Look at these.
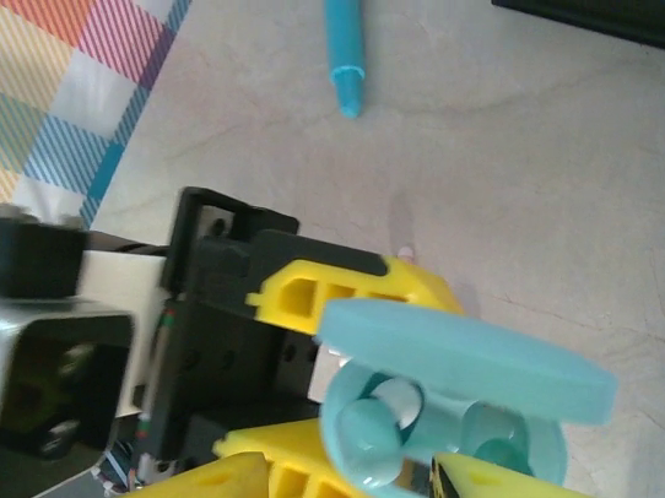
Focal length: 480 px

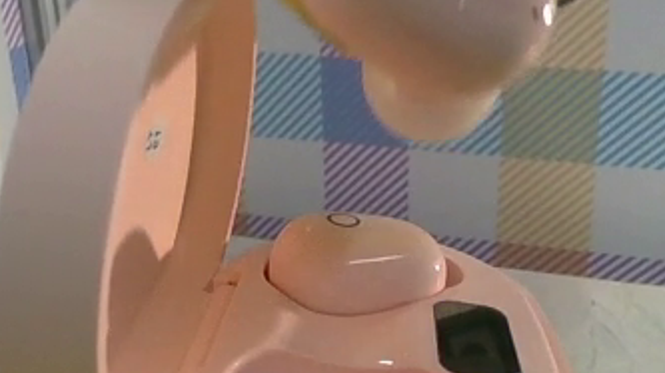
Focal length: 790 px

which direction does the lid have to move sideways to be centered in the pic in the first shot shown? left
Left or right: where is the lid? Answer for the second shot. left
